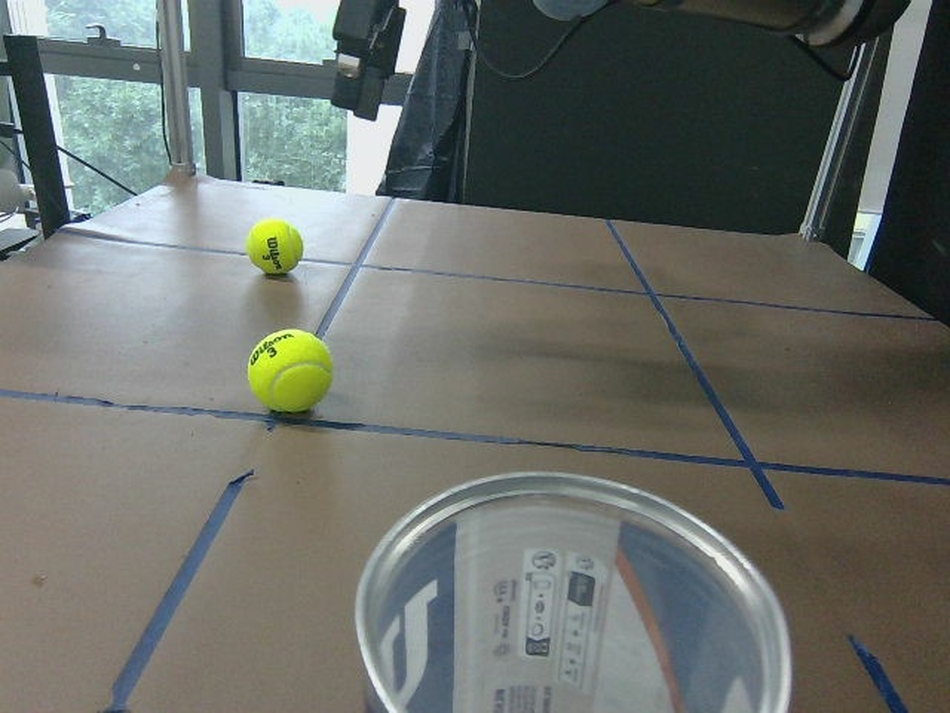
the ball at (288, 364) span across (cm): 6
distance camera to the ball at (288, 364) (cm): 54
